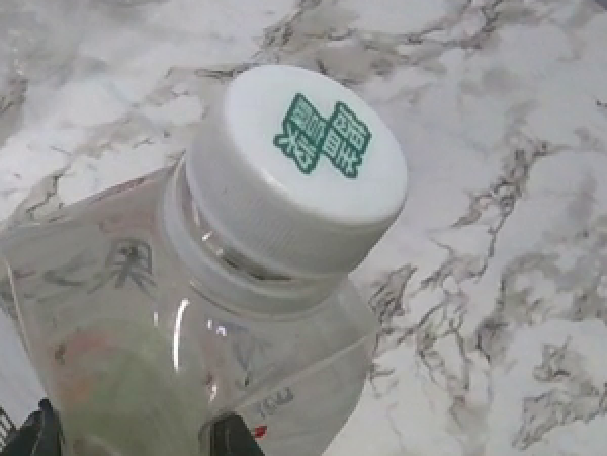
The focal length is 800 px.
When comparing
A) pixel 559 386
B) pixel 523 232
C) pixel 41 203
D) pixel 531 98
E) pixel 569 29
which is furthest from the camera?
pixel 569 29

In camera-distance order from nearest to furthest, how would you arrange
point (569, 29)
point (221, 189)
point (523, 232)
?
point (221, 189)
point (523, 232)
point (569, 29)

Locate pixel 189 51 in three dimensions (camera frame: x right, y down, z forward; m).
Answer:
(-0.064, -0.096, 0.447)

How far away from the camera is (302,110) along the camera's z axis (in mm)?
113

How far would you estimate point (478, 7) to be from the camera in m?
0.56

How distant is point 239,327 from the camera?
129mm

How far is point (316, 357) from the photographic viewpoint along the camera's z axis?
148 mm

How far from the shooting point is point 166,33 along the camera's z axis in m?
0.45

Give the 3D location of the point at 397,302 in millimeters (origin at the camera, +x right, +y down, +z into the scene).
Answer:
(45, 38, 401)

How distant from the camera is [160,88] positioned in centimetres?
42.6

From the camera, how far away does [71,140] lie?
1.264ft

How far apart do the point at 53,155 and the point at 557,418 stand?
0.27 m

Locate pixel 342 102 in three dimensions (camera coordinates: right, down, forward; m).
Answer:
(0.005, -0.018, 0.119)

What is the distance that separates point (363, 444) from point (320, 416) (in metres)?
0.20

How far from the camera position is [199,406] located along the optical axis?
13.1 centimetres

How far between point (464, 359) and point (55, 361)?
29.3 cm

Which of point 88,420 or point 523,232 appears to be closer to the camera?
point 88,420

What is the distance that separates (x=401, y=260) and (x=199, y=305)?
297 mm

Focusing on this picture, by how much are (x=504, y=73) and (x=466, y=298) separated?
0.18m

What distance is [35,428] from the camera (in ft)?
0.41

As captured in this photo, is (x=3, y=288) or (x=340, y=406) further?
(x=340, y=406)

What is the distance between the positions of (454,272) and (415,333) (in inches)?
1.86

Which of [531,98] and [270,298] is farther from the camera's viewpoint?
[531,98]
